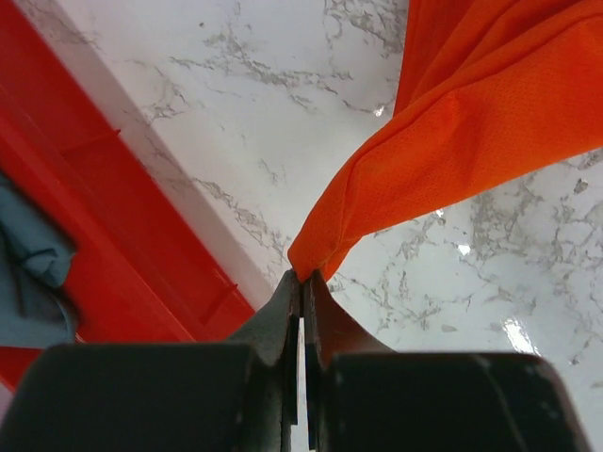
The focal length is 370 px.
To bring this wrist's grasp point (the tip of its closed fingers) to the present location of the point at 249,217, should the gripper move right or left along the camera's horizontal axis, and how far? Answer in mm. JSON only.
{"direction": "left", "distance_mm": 42}

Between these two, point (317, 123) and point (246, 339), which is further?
point (317, 123)

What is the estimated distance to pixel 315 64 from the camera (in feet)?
0.691

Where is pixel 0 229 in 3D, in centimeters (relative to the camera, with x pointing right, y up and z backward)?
(-28.5, -0.2, -34.0)

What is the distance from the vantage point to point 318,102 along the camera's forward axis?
220mm

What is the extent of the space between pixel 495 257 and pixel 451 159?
0.385 ft

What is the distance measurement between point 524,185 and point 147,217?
0.244 m

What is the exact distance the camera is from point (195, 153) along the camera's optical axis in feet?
0.869

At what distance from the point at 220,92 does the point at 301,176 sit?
0.243ft

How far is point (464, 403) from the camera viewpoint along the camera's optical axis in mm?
30

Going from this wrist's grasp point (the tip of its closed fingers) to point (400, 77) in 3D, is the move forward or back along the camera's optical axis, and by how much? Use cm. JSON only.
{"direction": "forward", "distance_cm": 4.8}

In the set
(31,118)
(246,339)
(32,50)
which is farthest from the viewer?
(32,50)

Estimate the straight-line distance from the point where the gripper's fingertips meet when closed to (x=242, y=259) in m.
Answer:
0.158

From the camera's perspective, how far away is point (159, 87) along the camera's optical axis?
0.248 m

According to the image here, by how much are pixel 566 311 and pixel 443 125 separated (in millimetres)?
173

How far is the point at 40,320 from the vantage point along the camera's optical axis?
0.364 meters

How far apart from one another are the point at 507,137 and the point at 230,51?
164 millimetres

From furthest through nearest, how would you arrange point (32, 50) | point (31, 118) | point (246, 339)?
point (32, 50), point (31, 118), point (246, 339)

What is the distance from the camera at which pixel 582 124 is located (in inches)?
5.36

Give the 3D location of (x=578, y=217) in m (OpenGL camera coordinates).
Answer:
(0.152, 0.005, -0.205)

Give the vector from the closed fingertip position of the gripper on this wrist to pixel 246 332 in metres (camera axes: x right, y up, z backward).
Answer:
(-0.012, -0.005, 0.068)

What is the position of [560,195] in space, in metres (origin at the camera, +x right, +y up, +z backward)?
(0.140, 0.018, -0.203)

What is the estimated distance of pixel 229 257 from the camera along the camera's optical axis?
0.302m

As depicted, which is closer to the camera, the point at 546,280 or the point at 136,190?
the point at 546,280

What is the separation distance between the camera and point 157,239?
0.857 ft

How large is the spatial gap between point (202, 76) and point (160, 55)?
3.1 cm

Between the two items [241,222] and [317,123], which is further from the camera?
[241,222]
